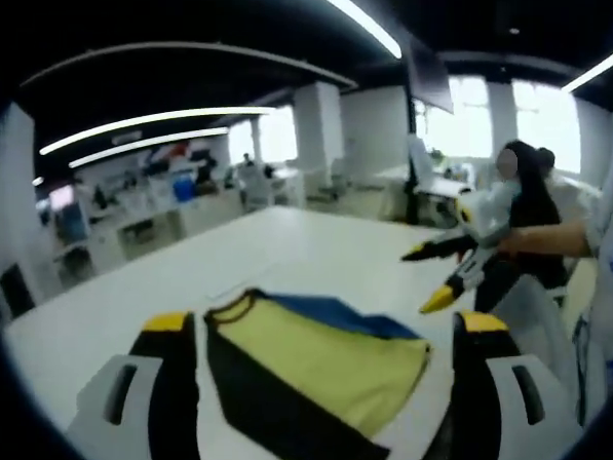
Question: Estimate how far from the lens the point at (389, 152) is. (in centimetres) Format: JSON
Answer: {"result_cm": 452.6}

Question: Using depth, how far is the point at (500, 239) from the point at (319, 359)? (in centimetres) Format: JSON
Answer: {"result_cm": 34.5}

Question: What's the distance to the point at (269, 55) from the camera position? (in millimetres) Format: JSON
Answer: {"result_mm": 2512}

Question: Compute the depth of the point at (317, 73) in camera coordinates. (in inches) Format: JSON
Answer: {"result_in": 140.3}

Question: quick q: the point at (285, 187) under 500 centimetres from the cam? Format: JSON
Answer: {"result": true}

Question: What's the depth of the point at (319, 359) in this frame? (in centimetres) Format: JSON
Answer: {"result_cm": 33.4}

